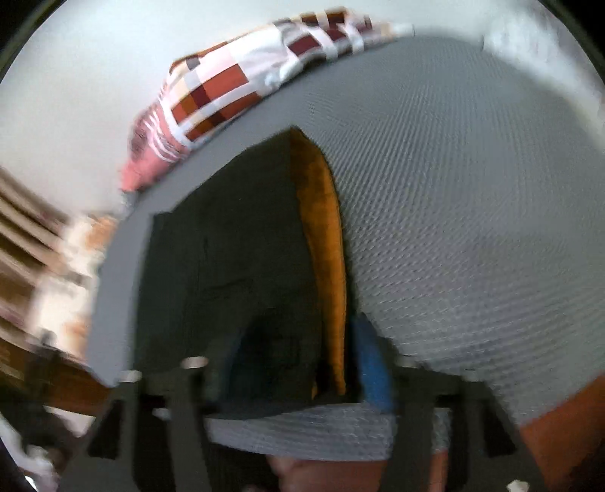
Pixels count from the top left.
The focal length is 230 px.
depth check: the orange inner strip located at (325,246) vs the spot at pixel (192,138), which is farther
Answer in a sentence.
My answer is the spot at pixel (192,138).
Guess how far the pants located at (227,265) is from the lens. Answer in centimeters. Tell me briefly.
About 15.6 centimeters from the camera.
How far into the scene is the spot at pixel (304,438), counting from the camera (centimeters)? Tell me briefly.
About 11.6 centimeters from the camera.
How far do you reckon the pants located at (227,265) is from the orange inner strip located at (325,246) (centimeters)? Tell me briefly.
Just about 6.8 centimeters.
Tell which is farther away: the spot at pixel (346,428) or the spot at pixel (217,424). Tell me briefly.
The spot at pixel (217,424), by depth.
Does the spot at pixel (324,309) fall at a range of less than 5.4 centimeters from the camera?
no
